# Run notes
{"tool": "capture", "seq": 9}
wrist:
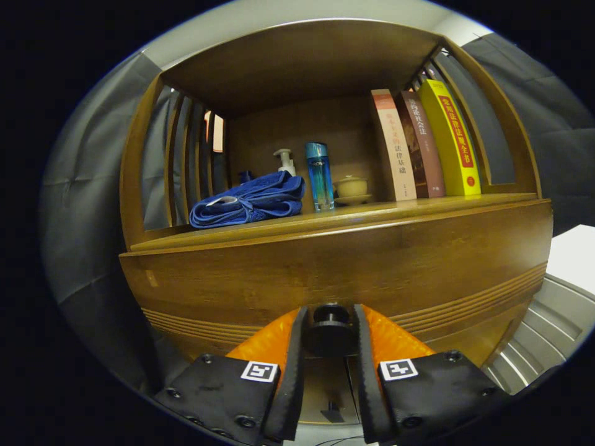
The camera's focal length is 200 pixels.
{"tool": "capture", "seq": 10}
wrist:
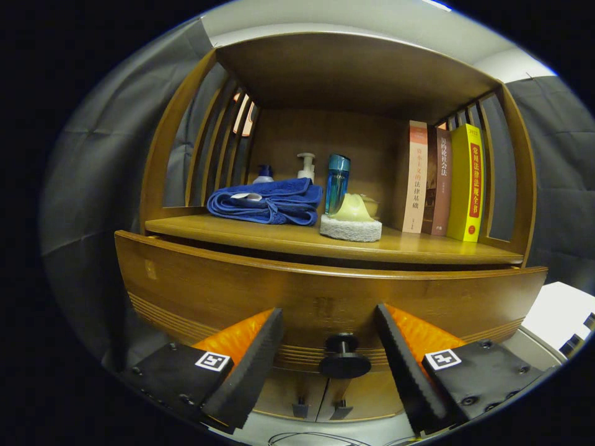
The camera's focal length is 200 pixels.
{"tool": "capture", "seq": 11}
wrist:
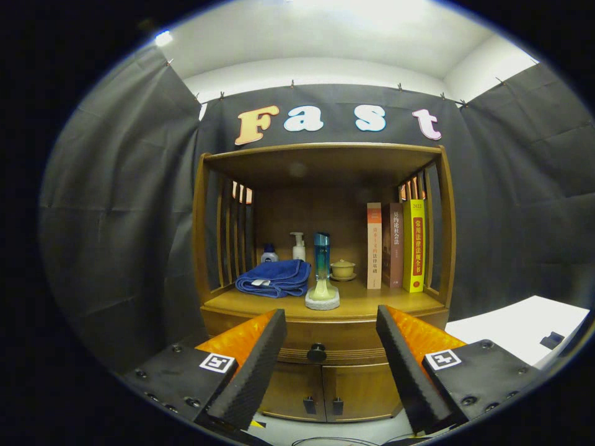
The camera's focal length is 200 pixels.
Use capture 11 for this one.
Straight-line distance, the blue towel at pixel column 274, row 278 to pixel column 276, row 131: 107.5 centimetres.
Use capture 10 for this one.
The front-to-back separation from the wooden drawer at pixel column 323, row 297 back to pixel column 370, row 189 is 40.0 centimetres.
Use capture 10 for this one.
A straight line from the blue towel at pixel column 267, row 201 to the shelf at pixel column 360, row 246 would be 16.6 centimetres long.
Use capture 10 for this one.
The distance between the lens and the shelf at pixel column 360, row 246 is 20.1 centimetres.
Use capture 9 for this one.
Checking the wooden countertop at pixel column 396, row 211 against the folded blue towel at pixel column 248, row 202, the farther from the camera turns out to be the folded blue towel.
